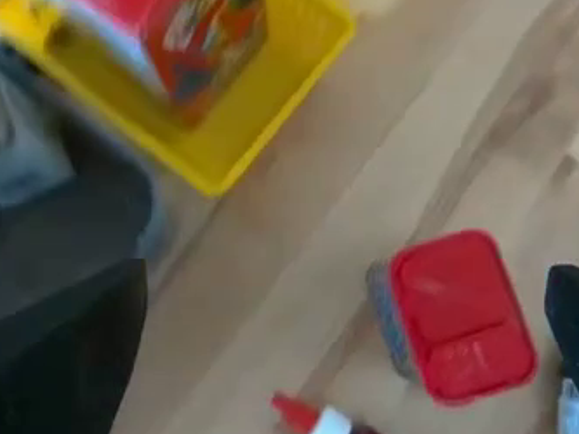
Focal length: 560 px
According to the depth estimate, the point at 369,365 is 0.301m from the camera.
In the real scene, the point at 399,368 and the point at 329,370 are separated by 0.036m, point to point.
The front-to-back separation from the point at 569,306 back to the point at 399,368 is 0.195m.
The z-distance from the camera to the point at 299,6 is 0.283m.
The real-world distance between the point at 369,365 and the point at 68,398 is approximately 0.239m.
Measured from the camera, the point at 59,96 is 0.298m away.
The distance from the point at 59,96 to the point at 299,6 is 0.136m.
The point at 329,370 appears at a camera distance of 0.301m.
